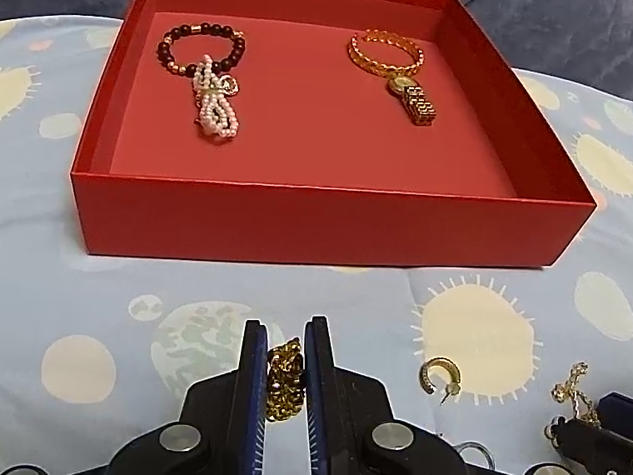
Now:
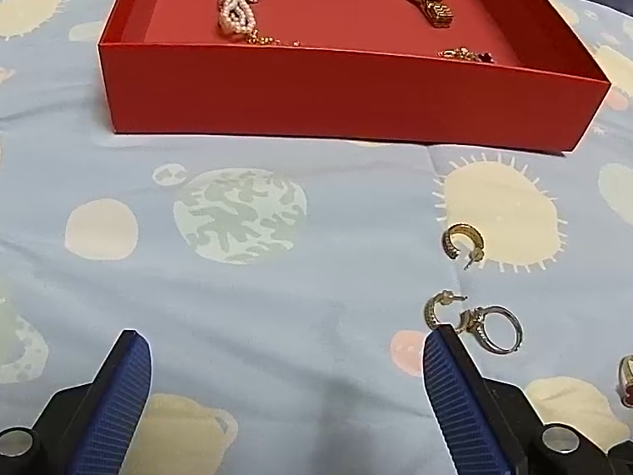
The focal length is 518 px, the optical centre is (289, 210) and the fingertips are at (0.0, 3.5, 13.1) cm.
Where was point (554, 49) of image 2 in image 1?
[537, 156]
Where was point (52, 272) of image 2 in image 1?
[34, 418]
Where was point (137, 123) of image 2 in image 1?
[110, 245]
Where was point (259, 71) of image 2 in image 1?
[236, 206]
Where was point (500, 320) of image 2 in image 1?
[473, 453]
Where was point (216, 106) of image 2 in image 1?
[192, 236]
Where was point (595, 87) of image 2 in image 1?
[581, 209]
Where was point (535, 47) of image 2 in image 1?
[519, 154]
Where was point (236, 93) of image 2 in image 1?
[212, 225]
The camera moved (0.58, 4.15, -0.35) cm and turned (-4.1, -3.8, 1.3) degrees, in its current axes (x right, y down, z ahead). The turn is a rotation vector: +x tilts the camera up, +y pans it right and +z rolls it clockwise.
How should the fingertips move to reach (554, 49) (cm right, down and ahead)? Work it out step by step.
Match in image 1: (537, 156)
Lens distortion: too large to triangulate
Depth ≈ 26.1 cm
Right of the camera ≈ 15.3 cm
Down from the camera ≈ -9.3 cm
From the fingertips = (right, down, depth) - fingertips = (15.3, -9.3, 26.1) - (0.0, 3.5, 13.1) = (15.3, -12.8, 13.0) cm
Between the fingers? no
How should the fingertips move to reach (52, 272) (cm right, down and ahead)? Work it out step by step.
Match in image 1: (34, 418)
Lens distortion: too large to triangulate
Depth ≈ 17.8 cm
Right of the camera ≈ -8.9 cm
Down from the camera ≈ 2.3 cm
From the fingertips = (right, down, depth) - fingertips = (-8.9, 2.3, 17.8) - (0.0, 3.5, 13.1) = (-8.9, -1.2, 4.7) cm
Between the fingers? no
